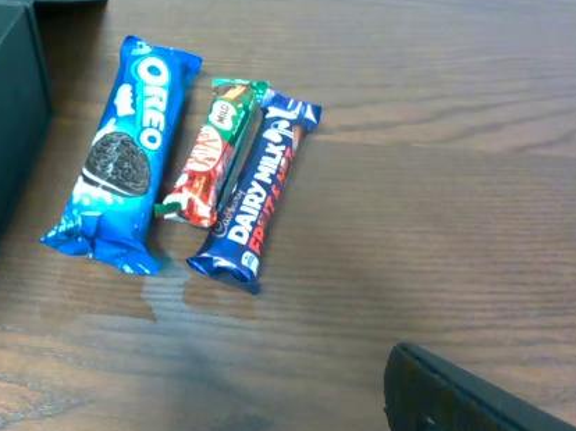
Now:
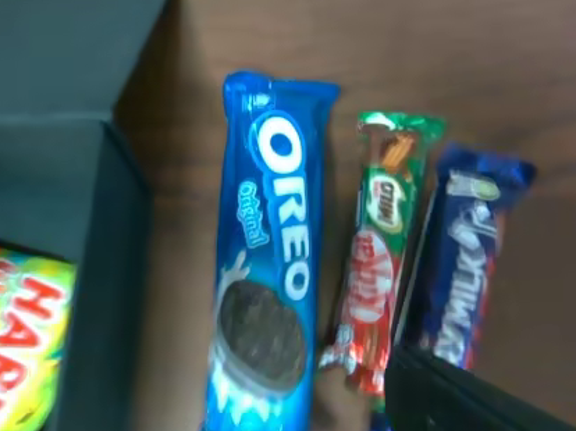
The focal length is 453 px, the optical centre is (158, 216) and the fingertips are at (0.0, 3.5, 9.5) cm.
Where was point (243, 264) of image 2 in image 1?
[113, 124]
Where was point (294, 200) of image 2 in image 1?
[157, 99]
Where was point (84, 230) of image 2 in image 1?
out of view
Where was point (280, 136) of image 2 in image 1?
[154, 67]
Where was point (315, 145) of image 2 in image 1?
[178, 79]
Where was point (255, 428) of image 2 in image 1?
[99, 209]
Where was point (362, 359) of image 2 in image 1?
[192, 193]
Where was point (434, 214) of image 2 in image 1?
[258, 131]
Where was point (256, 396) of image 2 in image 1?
[105, 190]
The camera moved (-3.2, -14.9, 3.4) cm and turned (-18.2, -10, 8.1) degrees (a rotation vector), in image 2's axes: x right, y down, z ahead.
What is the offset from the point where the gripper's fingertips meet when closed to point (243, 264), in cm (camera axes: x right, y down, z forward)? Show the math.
Match in image 1: (113, 124)
Lens distortion: small
Corrected for the turn = (113, 124) rotated by (18.2, 10, -8.1) degrees = (167, -38)
Parallax in y = -38 - 264 = -302 px
Pixels from centre = -38 - 216 = -254 px
Depth = (focal length * move down - pixels from centre * move ahead) / parallax = (453 * (-14.9) - (-254) * 3.4) / (-302) = (-6749.7 - (-863.6)) / (-302) = -5886.1 / (-302) = 19.5 cm
Right of the camera = (x - centre x) * depth / focal length = (243 - 158) * 19.5 / 453 = 3.7 cm
Down from the camera = (y - centre y) * depth / focal length = (264 - 216) * 19.5 / 453 = 2.1 cm
From the fingertips = (right, down, depth) - fingertips = (3.7, 2.1, 19.5) - (0.0, 3.5, 9.5) = (3.7, -1.4, 10.0) cm
Between the fingers? no
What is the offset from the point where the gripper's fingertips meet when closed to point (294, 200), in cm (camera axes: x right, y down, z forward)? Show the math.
Match in image 1: (157, 99)
Lens distortion: small
Corrected for the turn = (157, 99) rotated by (18.2, 10, -8.1) degrees = (212, -82)
Parallax in y = -82 - 200 = -282 px
Pixels from centre = -82 - 216 = -298 px
Depth = (focal length * move down - pixels from centre * move ahead) / parallax = (453 * (-14.9) - (-298) * 3.4) / (-282) = (-6749.7 - (-1013.2)) / (-282) = -5736.5 / (-282) = 20.3 cm
Right of the camera = (x - centre x) * depth / focal length = (294 - 158) * 20.3 / 453 = 6.1 cm
Down from the camera = (y - centre y) * depth / focal length = (200 - 216) * 20.3 / 453 = -0.7 cm
From the fingertips = (right, down, depth) - fingertips = (6.1, -0.7, 20.3) - (0.0, 3.5, 9.5) = (6.1, -4.2, 10.8) cm
Between the fingers? no
